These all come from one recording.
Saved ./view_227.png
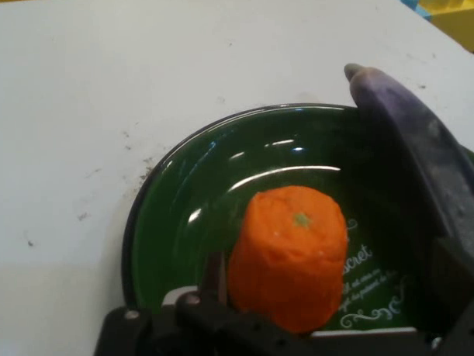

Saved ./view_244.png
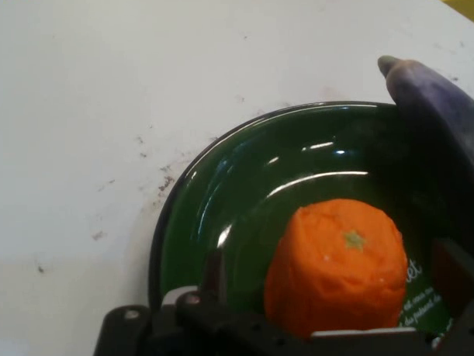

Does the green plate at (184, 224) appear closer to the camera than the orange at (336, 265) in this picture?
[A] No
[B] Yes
A
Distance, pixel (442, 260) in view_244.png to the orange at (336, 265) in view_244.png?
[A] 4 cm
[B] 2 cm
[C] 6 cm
A
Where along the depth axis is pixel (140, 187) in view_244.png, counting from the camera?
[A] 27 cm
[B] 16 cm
A
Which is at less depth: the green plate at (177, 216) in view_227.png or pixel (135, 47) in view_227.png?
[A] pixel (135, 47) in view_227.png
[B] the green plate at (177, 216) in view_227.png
B
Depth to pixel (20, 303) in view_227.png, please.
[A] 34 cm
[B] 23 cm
B
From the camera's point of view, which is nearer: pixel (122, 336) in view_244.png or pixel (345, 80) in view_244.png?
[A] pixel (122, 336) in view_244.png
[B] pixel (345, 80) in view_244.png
A
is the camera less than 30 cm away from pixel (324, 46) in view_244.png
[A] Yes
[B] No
B
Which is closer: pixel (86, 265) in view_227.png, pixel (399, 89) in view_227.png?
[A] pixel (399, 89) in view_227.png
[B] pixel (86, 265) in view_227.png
B
